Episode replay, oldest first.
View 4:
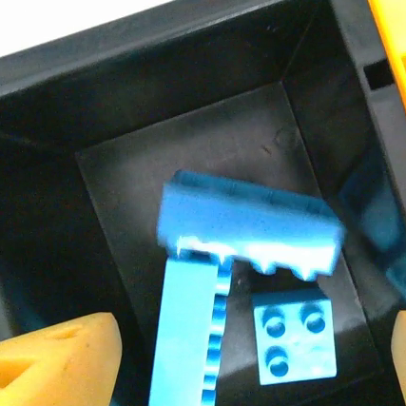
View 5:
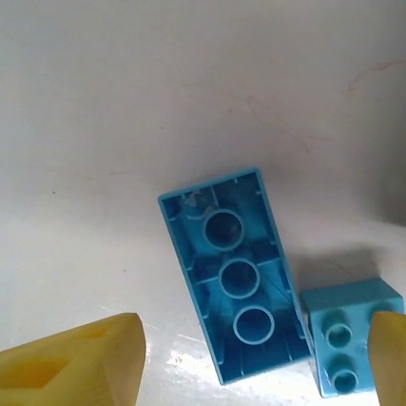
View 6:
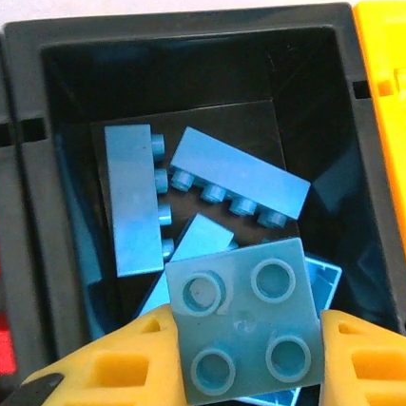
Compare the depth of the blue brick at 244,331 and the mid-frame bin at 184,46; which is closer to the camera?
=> blue brick
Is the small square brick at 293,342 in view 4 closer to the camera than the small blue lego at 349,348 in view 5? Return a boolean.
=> false
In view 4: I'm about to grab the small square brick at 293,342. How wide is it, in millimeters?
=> 31
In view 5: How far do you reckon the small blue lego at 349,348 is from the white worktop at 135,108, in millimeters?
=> 108
